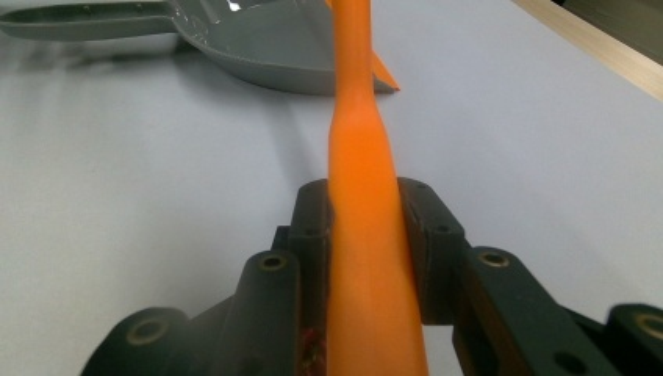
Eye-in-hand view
Q1. Is the surface at (222, 240) out past 30 cm from the camera?
A1. nope

Q2. Please tell me the depth of the surface at (485, 224) as seen from the camera. Give it in centimetres.
A2. 17.8 cm

Q3. Please tell me the depth of the surface at (422, 21) as seen from the camera. Give it in centimetres.
A3. 32.7 cm

Q4. I want the one farther from the camera, the surface at (596, 209) or the surface at (60, 329).
A4. the surface at (596, 209)

Q5. Which of the surface at (86, 99) and the surface at (55, 234) is at the greater distance from the camera?
A5. the surface at (86, 99)

